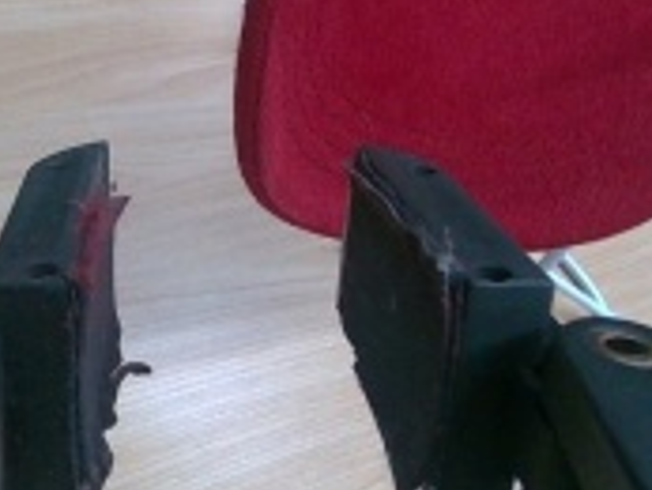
The spot at (1, 28) appears at a camera distance of 37.7 centimeters.
The spot at (1, 73) appears at a camera distance of 35.7 centimeters.
The spot at (461, 88) appears at a camera distance of 19.8 centimeters.
The spot at (374, 382) appears at a camera distance of 10.0 centimeters.
The spot at (589, 416) appears at a camera distance of 6.9 centimeters.
The spot at (586, 488) appears at a camera distance of 6.9 centimeters.
The image puts the spot at (69, 201) at a depth of 8.7 centimeters.
